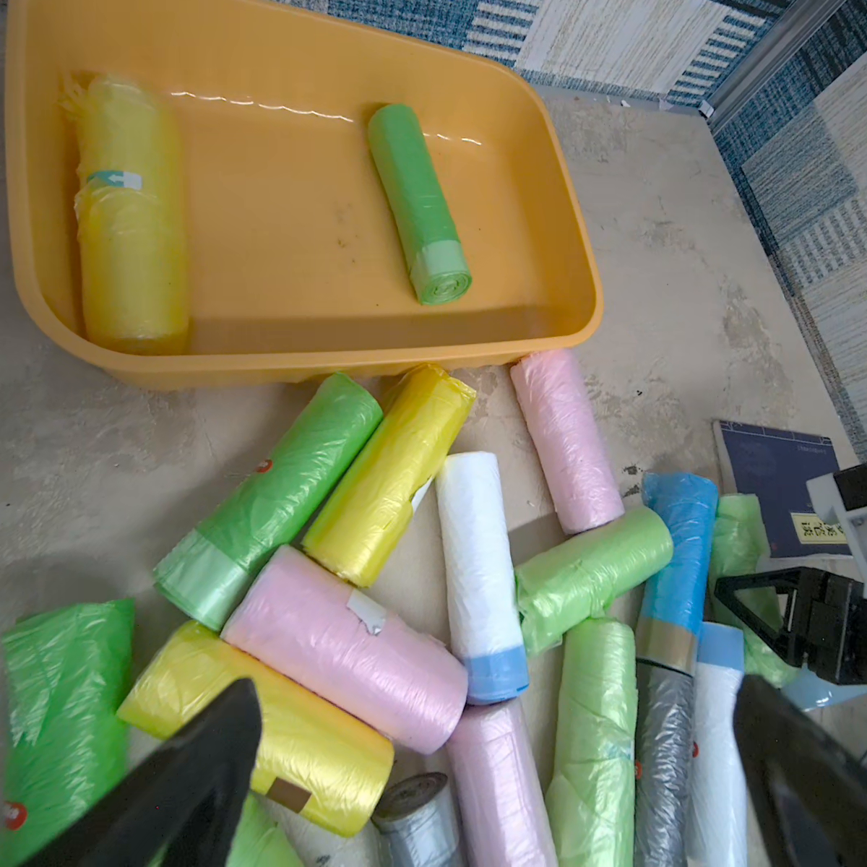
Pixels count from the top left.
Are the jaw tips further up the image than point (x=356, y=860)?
yes
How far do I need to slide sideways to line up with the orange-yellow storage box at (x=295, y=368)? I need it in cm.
left 11.0 centimetres
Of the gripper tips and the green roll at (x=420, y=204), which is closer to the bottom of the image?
the gripper tips
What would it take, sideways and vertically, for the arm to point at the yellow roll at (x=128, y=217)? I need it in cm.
left 20.3 centimetres; up 6.1 centimetres
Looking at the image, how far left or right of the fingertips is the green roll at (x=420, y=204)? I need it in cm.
left 5.9 centimetres
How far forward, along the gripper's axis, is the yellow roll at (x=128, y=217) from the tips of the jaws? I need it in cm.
22.2 centimetres
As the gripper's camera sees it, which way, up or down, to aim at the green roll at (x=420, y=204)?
up
